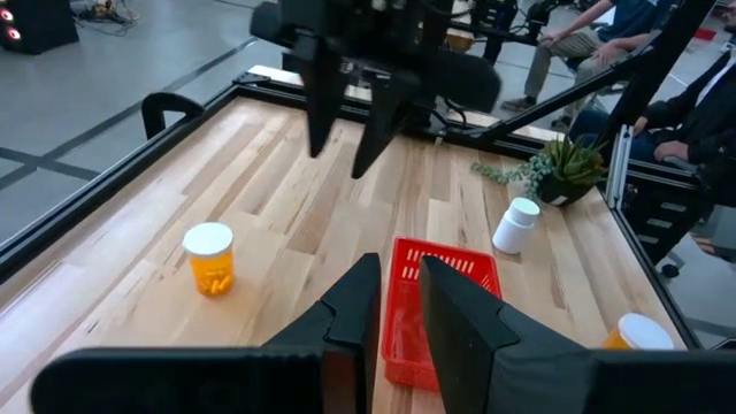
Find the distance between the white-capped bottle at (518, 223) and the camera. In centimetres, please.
48.0 cm
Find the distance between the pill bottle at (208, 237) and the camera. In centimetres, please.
35.7 cm
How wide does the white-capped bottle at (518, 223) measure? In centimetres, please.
3.8 cm
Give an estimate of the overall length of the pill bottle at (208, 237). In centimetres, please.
7.5 cm
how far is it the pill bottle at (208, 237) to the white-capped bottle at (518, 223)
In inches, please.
14.5 in
